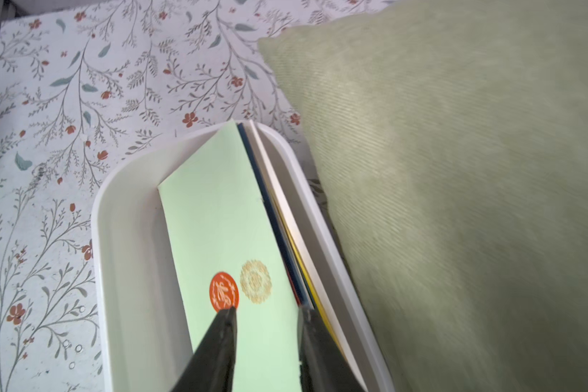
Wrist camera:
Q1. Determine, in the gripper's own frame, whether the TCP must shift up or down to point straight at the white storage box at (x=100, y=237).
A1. down

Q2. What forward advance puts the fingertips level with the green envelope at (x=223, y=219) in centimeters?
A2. around 9.2 cm

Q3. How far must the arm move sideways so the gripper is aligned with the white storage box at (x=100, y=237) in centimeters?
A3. left by 12.2 cm

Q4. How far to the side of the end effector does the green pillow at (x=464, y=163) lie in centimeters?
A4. right by 10.6 cm

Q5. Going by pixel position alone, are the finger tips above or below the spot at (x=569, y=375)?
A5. above

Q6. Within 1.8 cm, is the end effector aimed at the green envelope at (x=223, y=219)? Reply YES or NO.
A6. NO

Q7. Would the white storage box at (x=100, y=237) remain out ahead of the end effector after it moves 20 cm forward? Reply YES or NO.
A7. NO

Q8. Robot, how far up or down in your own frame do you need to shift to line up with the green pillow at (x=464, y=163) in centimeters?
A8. up by 4.1 cm

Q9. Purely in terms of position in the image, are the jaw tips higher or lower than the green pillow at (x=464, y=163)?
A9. lower

